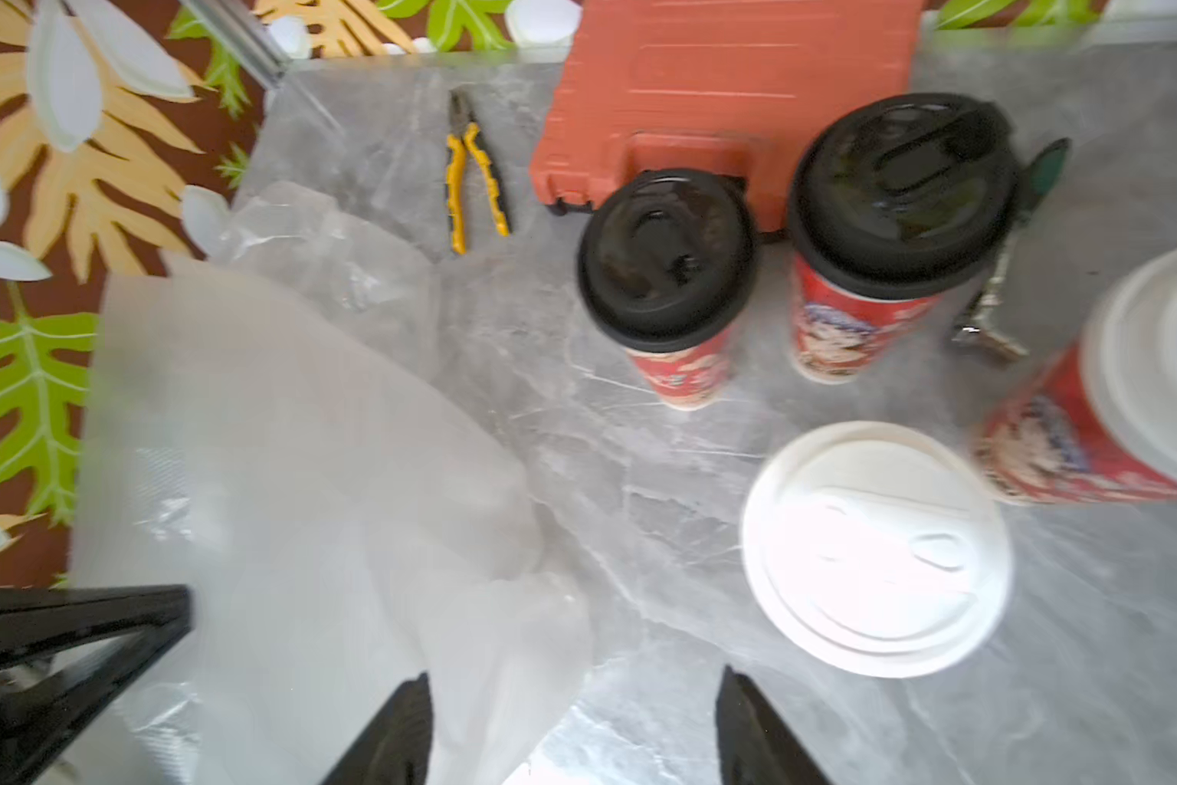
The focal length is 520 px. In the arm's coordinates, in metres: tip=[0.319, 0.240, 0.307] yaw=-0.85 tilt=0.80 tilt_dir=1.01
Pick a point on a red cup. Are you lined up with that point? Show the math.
Red cup: pixel (1047, 452)
Where the gripper would land if lowered straight down: (680, 618)
Error right in the image ≈ 0.181 m
Error up in the image ≈ 0.078 m
Image right, in the arm's axes = (cos(yaw), sin(yaw)) = (cos(-0.85), sin(-0.85)) = (0.660, -0.751)
Image up, in the arm's axes = (-sin(yaw), cos(yaw)) = (0.751, 0.660)
Move = error right × image right + error up × image up = 0.181 × (0.660, -0.751) + 0.078 × (0.751, 0.660) = (0.178, -0.084) m
Goal = tip + move = (0.319, 0.240) + (0.178, -0.084) = (0.497, 0.156) m
Distance to move = √(0.178² + (-0.084)²) = 0.197 m
Lined up (within 0.02 m)? 0.197 ≥ 0.02, so no
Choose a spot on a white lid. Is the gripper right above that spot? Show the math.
White lid: pixel (873, 536)
Where the gripper would land if lowered straight down: (680, 618)
Error right in the image ≈ 0.085 m
Error up in the image ≈ 0.037 m
Image right, in the arm's axes = (cos(yaw), sin(yaw)) = (cos(-0.85), sin(-0.85)) = (0.660, -0.751)
Image up, in the arm's axes = (-sin(yaw), cos(yaw)) = (0.751, 0.660)
Move = error right × image right + error up × image up = 0.085 × (0.660, -0.751) + 0.037 × (0.751, 0.660) = (0.084, -0.039) m
Goal = tip + move = (0.319, 0.240) + (0.084, -0.039) = (0.403, 0.201) m
Distance to move = √(0.084² + (-0.039)²) = 0.093 m
Lined up (within 0.02 m)? 0.093 ≥ 0.02, so no
